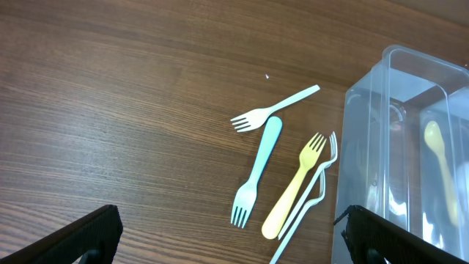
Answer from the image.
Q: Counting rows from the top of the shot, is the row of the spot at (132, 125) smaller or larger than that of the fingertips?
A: Smaller.
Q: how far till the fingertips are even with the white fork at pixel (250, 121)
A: 9.4in.
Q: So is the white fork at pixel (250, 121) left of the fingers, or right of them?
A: Right.
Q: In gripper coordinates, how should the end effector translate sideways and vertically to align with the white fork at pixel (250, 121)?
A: Right: 0.9in; down: 2.4in.
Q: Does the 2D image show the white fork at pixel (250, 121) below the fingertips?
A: No.
